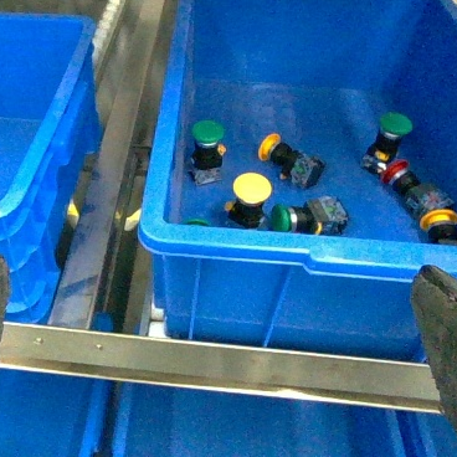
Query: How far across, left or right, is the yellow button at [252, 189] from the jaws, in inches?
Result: 3.5 inches to the right
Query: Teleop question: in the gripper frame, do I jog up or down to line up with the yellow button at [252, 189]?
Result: down
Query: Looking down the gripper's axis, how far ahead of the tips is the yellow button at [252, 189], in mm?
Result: 372 millimetres
